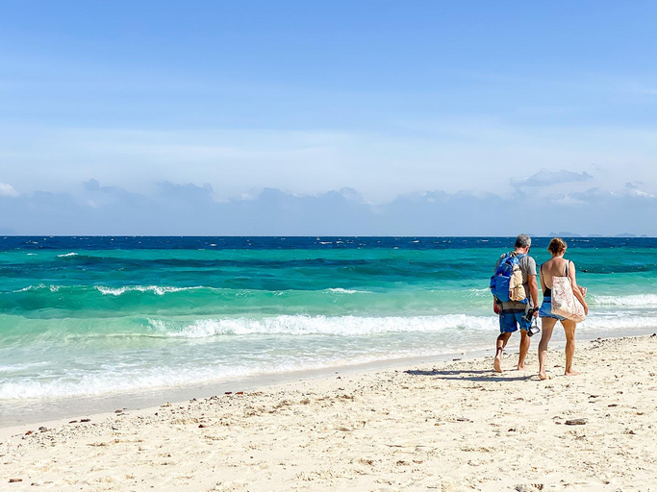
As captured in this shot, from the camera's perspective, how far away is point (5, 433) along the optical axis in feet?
19.3

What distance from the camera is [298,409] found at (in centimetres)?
613

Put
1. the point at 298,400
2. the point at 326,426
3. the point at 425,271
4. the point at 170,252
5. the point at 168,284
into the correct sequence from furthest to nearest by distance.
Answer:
the point at 170,252 → the point at 425,271 → the point at 168,284 → the point at 298,400 → the point at 326,426

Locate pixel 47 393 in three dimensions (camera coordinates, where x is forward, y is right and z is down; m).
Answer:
(7.54, -3.66, 1.92)

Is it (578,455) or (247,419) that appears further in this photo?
(247,419)

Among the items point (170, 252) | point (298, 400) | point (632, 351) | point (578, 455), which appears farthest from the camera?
point (170, 252)

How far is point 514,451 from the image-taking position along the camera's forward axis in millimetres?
4351

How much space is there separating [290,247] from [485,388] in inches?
2345

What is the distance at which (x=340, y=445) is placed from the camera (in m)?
4.73

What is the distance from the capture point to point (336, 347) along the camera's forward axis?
10938 millimetres

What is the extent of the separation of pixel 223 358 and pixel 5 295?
11.6 metres

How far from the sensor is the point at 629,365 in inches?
306

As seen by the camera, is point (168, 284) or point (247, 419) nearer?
point (247, 419)

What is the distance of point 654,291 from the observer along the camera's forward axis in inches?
841

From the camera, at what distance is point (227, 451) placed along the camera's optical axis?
4744 mm

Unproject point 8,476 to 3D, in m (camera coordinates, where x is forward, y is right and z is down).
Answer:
(4.38, -2.42, 1.74)

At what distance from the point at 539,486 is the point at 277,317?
34.0 ft

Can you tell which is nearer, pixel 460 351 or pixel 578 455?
pixel 578 455

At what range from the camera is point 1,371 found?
861 cm

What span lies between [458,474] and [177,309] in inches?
542

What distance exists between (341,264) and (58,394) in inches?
1089

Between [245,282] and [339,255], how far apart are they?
24062 millimetres

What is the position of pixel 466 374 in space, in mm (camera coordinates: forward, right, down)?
(7809, 1853, 1731)
